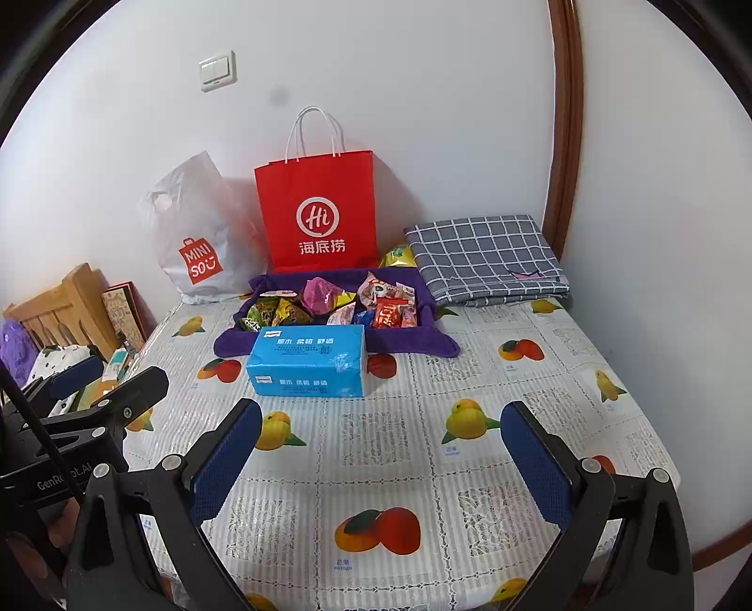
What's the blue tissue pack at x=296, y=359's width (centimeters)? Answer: 9.9 cm.
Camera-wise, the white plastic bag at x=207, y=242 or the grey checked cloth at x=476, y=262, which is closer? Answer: The white plastic bag.
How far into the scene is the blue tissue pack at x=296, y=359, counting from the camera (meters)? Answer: 0.352 m.
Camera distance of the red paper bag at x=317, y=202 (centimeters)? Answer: 51.2 cm.
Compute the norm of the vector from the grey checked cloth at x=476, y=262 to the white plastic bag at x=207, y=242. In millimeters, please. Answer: 566 mm.
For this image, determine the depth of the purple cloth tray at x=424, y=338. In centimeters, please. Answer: 42.8 cm.
